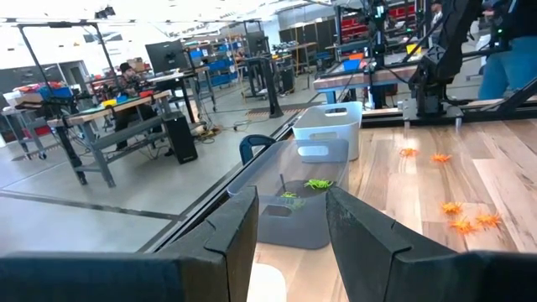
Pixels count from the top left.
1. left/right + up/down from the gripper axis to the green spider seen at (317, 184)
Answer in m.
Right 0.072m, down 0.161m
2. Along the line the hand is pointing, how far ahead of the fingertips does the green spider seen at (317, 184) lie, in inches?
13.4in
